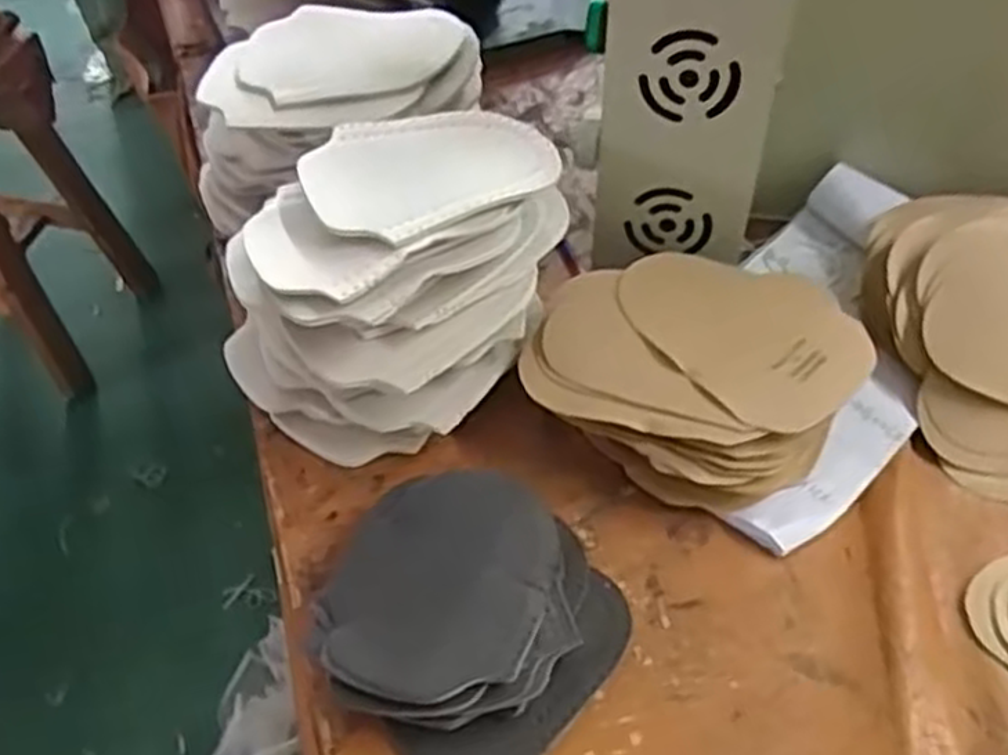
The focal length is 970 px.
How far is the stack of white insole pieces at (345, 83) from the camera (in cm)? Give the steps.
Edges: (199, 191), (478, 40)
Physical span ~ 20.2 cm
Span in pixels = sqrt((478 - 199)**2 + (191 - 40)**2) = 317 px
Depth = focal length * physical span / span in pixels = 970 * 20.2 / 317 = 61.8 cm
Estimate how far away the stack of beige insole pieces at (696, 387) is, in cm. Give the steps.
Edges: (554, 291), (817, 459)
Physical span ~ 16.5 cm
Span in pixels = sqrt((817 - 554)**2 + (459 - 291)**2) = 312 px
Depth = focal length * physical span / span in pixels = 970 * 16.5 / 312 = 51.3 cm
